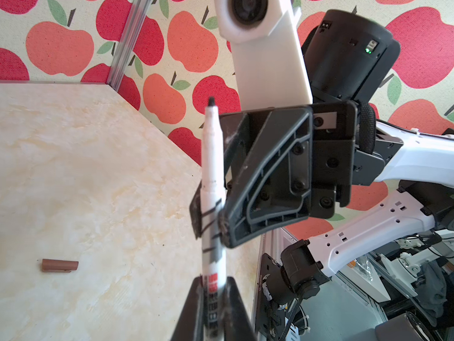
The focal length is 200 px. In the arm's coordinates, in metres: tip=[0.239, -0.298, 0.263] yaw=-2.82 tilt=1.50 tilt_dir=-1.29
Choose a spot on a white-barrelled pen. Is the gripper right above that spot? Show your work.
White-barrelled pen: pixel (212, 141)
Where the gripper would land: below the picture
Gap right in the picture: about -0.034 m
Gap up in the picture: about 0.019 m
Picture right, in the arm's axes = (cos(yaw), sin(yaw)) = (cos(-2.82), sin(-2.82)) = (-0.949, -0.316)
Picture up, in the arm's axes = (-sin(yaw), cos(yaw)) = (0.316, -0.949)
Move = gap right * picture right + gap up * picture up = -0.034 * (-0.949, -0.316) + 0.019 * (0.316, -0.949) = (0.038, -0.007) m
Target = tip + move = (0.239, -0.298) + (0.038, -0.007) = (0.277, -0.305) m
Length of the move = sqrt(0.038^2 + (-0.007)^2) = 0.039 m
Lined up (within 0.02 m)? 0.039 >= 0.02, so no
